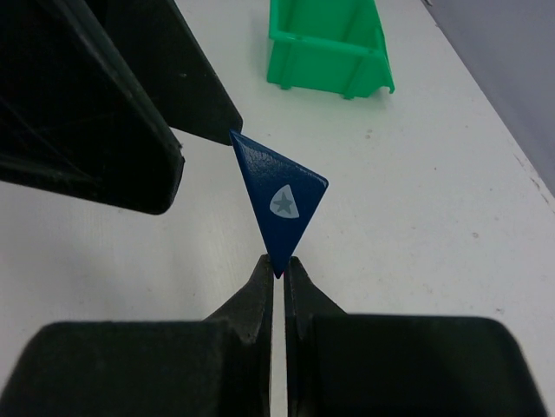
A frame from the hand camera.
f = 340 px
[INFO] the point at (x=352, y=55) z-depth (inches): 16.1
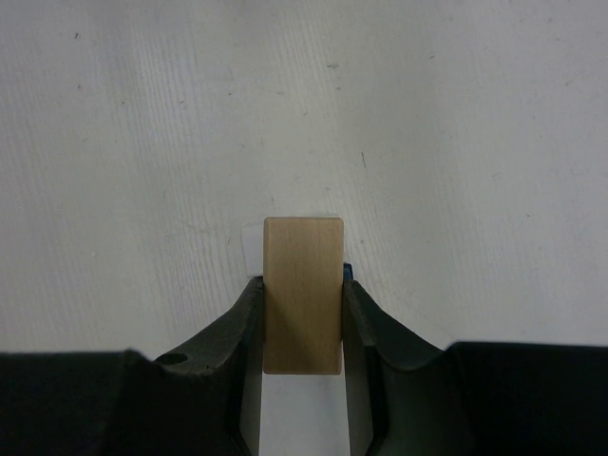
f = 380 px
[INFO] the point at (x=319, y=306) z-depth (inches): 5.3
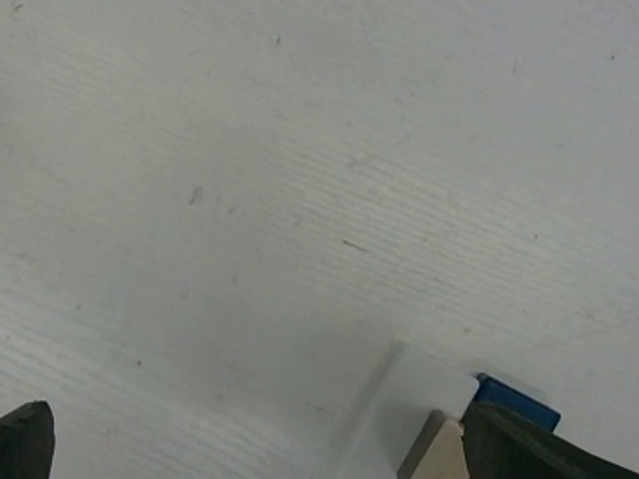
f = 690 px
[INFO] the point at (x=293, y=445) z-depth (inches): 9.9
